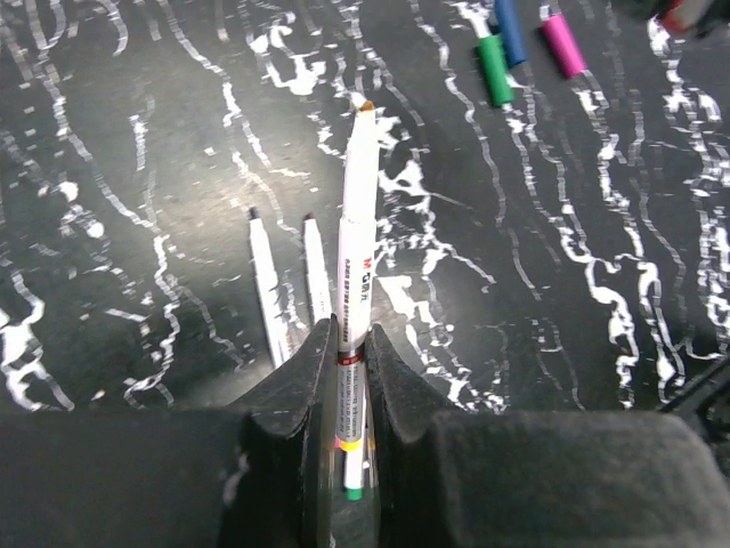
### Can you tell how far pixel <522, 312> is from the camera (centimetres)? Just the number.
30.1

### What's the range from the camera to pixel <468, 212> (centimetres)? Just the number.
28.6

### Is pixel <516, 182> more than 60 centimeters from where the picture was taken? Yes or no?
No

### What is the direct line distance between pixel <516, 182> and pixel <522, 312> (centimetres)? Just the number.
8.7

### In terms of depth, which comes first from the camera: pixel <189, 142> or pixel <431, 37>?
pixel <189, 142>

